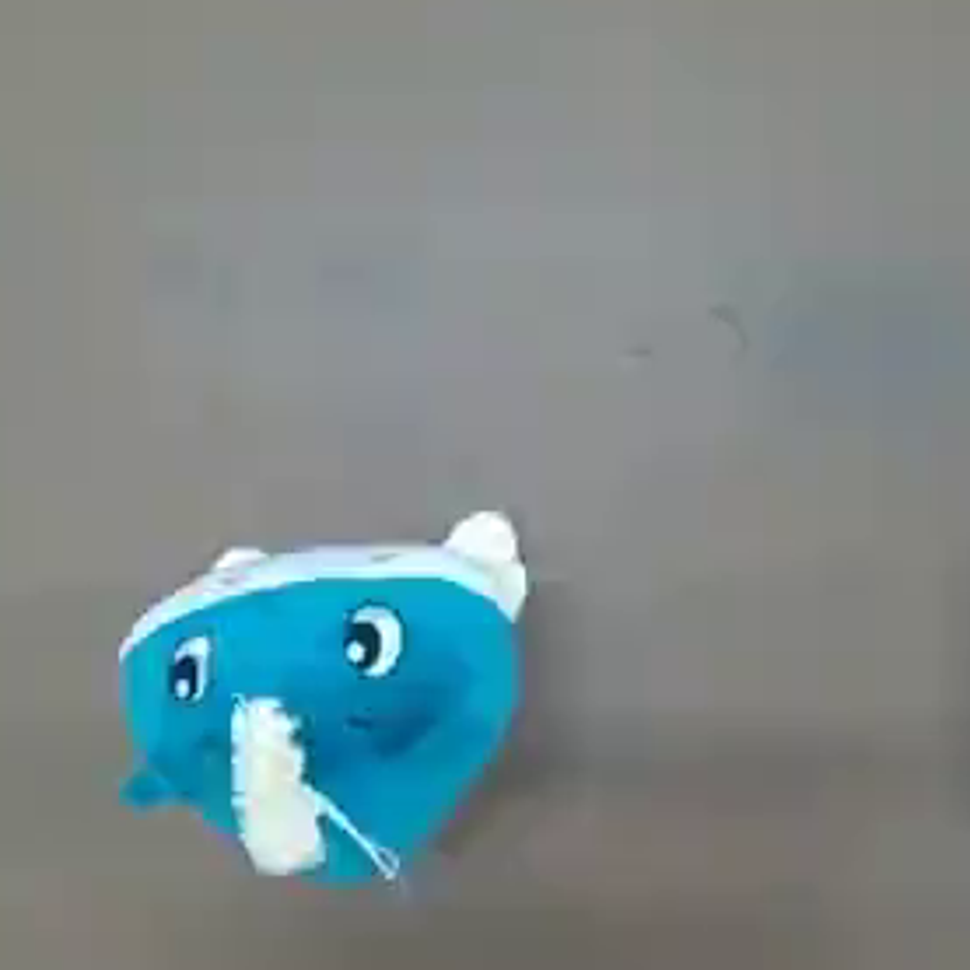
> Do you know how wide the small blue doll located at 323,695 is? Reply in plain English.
Around 13.3 cm, I'd say.
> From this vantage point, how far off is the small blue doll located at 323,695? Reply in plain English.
About 42.2 cm.
